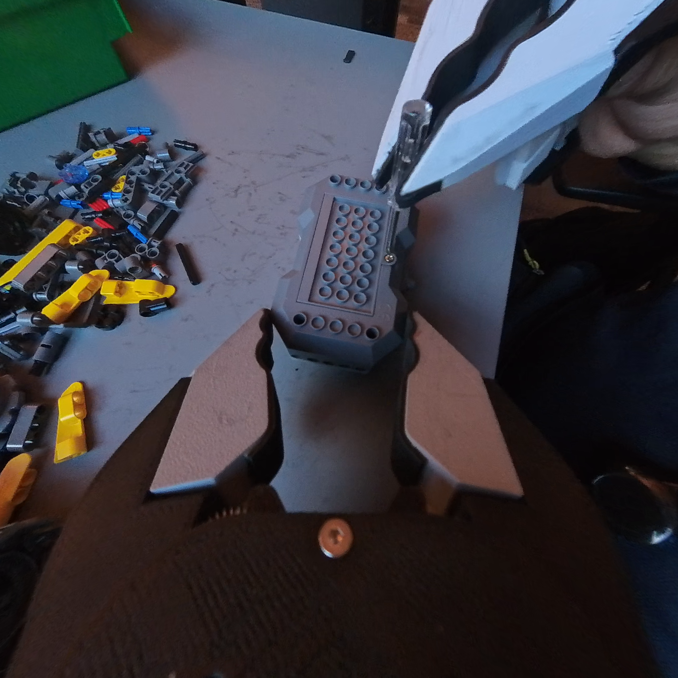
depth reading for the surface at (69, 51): 8.0 inches
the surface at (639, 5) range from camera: 3.0 inches
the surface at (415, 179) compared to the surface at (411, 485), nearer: The surface at (411, 485)
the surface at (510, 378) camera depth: 8.3 inches
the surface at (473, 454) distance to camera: 2.7 inches
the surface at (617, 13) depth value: 3.1 inches
